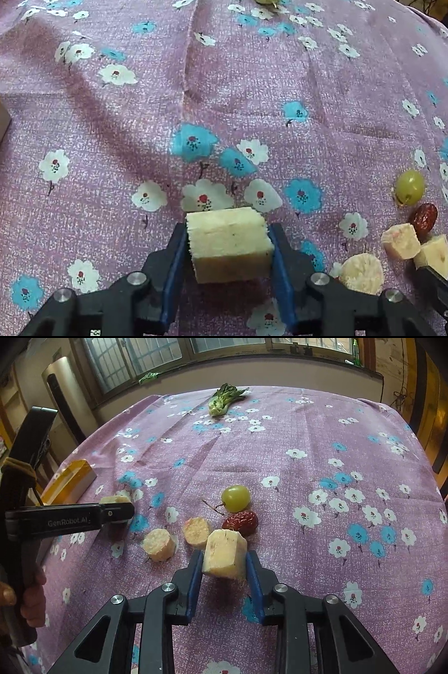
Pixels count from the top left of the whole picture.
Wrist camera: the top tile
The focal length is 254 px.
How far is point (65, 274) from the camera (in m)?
0.108
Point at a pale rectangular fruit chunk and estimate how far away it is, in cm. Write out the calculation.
Pixel: (231, 253)
Edges: (189, 250), (271, 241)
Size in the image = sqrt((271 - 189)^2 + (250 - 241)^2) = 82 px
Physical size ≈ 3.4 cm
Depth = focal length * physical size / size in the image = 254 * 3.4 / 82 = 10.5 cm
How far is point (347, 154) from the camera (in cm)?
16.6
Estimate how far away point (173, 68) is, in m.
0.167
